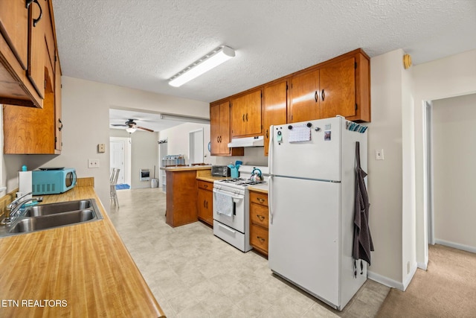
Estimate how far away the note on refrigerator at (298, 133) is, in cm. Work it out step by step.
Opposite edges: (288, 133), (310, 133)
Actual size ~ 21.1 cm
Apparent size = 310 - 288 = 22 px
Focal length ~ 200 px
Distance from the camera = focal length * actual size / apparent size = 200 * 21.1 / 22 = 191.8 cm
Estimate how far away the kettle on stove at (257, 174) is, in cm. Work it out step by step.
Opposite edges: (255, 167), (255, 182)
Actual size ~ 24.2 cm
Apparent size = 182 - 167 = 15 px
Distance from the camera = focal length * actual size / apparent size = 200 * 24.2 / 15 = 322.7 cm
